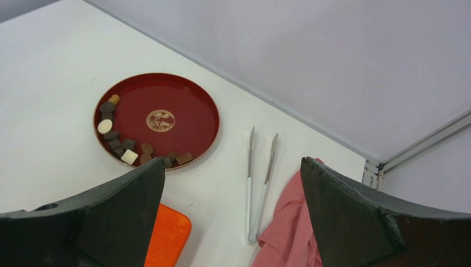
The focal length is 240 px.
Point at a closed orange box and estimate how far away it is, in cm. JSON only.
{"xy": [166, 239], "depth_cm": 41.4}
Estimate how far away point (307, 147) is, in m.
0.69
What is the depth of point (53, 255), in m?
0.06
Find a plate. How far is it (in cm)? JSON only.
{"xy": [183, 105], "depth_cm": 65.9}
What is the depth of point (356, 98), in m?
0.64
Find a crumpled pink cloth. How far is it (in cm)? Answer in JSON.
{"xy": [289, 233], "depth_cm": 47.9}
